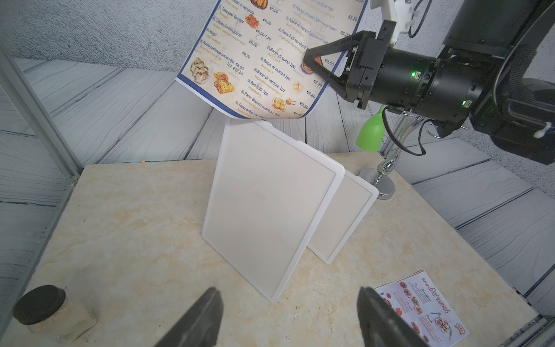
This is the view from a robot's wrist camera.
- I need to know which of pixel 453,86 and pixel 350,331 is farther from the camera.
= pixel 350,331
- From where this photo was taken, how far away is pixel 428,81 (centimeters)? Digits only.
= 20.3
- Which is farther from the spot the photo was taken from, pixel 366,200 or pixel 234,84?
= pixel 366,200
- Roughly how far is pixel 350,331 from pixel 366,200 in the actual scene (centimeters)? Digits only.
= 25.0
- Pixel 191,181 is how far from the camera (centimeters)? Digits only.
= 54.4
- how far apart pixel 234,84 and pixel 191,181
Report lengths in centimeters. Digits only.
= 35.2
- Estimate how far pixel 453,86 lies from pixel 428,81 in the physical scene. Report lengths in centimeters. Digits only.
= 2.4
